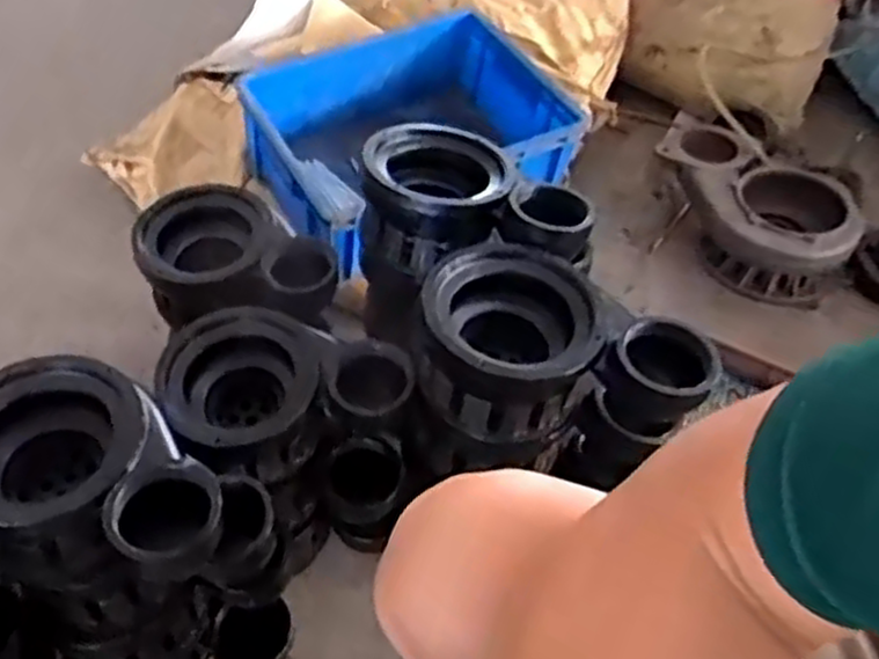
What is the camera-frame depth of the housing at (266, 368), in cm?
76.2
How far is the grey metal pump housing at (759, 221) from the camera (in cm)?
120.5
